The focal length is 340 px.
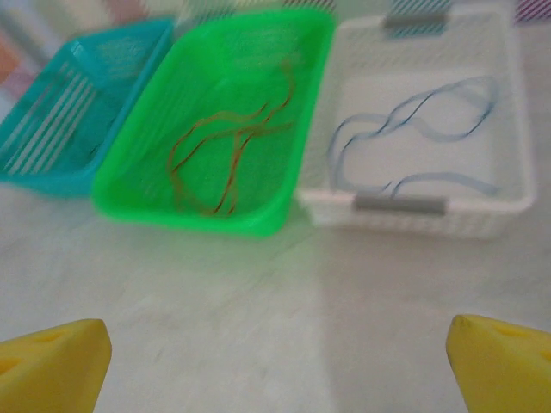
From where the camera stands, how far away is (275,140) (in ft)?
1.642

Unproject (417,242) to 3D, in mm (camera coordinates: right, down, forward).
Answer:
(159, 37, 365)

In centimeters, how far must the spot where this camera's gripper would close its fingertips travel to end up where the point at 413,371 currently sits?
27.2

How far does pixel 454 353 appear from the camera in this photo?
9.1cm

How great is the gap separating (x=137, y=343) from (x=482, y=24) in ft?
1.886

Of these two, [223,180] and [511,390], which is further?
[223,180]

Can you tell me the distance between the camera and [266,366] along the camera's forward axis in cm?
34.2

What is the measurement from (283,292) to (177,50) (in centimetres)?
41.3

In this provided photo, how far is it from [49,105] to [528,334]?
0.747 meters

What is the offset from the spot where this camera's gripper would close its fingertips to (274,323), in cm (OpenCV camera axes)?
(0.1, 9.0, 27.0)

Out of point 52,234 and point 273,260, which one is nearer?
point 273,260

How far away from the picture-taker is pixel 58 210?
0.565m

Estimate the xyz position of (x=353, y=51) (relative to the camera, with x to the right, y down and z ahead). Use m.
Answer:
(0.120, -0.229, 0.491)

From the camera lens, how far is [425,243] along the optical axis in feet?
1.188

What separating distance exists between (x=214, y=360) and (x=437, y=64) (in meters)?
0.484

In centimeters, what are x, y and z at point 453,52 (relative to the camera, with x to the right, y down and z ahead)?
(24.7, -21.2, 45.6)

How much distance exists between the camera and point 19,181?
0.460 meters

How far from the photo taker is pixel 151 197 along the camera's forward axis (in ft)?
1.593

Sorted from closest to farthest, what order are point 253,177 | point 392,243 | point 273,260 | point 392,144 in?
point 392,243, point 273,260, point 392,144, point 253,177

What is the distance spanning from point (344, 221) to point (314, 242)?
0.153 ft

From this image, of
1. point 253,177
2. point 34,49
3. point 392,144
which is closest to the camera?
point 392,144

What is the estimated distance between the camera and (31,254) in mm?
528

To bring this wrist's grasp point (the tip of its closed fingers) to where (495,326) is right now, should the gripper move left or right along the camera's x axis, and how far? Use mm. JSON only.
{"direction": "right", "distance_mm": 53}

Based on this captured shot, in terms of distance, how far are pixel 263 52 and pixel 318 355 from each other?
0.462 metres

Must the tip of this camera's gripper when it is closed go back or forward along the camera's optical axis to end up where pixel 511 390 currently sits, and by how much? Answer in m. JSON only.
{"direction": "back", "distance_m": 0.023}

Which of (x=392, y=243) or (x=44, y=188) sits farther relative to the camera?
(x=44, y=188)

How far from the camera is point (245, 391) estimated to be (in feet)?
1.101
